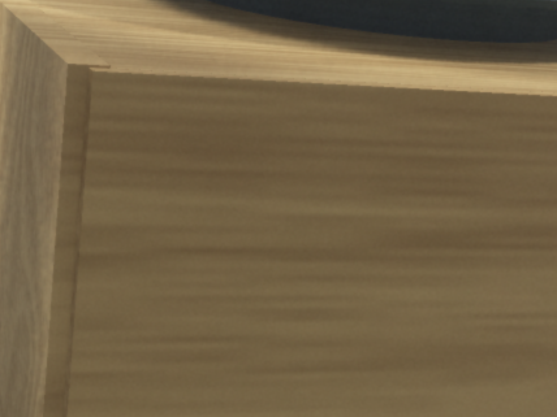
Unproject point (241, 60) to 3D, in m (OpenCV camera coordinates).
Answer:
(-0.007, -0.030, 0.281)

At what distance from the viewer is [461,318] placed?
0.29 m

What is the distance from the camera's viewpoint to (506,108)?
10.96 inches

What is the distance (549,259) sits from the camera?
11.48 inches

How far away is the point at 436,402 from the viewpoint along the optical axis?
29.2 cm

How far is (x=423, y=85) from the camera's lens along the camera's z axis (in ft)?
0.91

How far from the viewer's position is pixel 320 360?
0.919 ft

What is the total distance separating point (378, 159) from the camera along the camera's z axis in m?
0.27

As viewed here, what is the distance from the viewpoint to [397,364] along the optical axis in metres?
0.29

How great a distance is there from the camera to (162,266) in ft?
0.86
